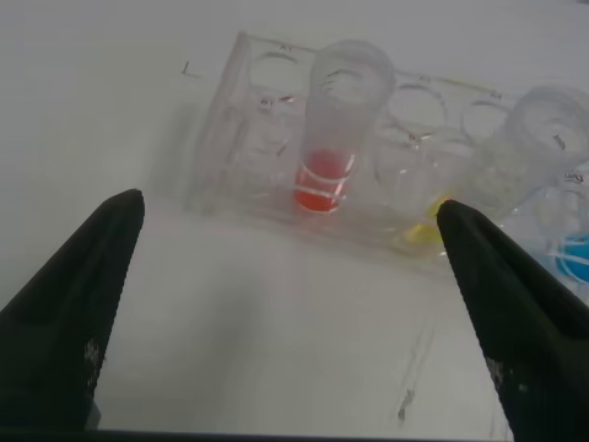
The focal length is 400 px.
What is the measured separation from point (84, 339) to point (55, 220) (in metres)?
0.20

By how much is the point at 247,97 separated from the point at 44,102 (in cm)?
14.4

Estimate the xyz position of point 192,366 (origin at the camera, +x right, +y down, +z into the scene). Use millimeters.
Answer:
(-57, 81, 215)

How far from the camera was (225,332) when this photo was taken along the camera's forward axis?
0.733ft

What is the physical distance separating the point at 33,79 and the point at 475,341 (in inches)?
13.47

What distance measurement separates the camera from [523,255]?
94 mm

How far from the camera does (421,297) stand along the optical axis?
24.2cm

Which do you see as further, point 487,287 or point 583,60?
point 583,60

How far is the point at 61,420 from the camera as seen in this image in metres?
0.07

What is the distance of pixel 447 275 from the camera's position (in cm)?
24.8

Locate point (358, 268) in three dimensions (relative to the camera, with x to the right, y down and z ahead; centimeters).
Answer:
(3.8, 2.9, 24.5)

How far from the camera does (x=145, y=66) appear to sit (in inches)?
11.25

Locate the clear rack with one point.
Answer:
(360, 184)

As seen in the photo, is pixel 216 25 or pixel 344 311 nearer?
pixel 344 311

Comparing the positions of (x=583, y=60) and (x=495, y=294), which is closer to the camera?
(x=495, y=294)

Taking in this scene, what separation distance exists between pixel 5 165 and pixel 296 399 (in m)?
0.24

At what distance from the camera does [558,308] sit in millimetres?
83

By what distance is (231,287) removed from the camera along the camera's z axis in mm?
233
